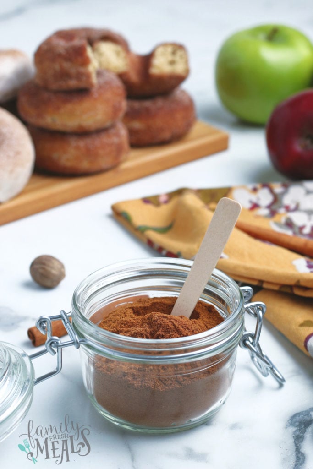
[request] To pick up the glass jar at 156,362, how wide is it across?
[reply] 96 millimeters
[request] Camera distance of the wooden spoon at 207,256?
[reply] 492 millimeters
[request] What's the actual width across the wooden spoon at 207,256?
[reply] 12 millimeters
[request] Length of the straight line joining the glass jar at 156,362 and the wooden spoon at 207,256?
[reply] 70 millimeters
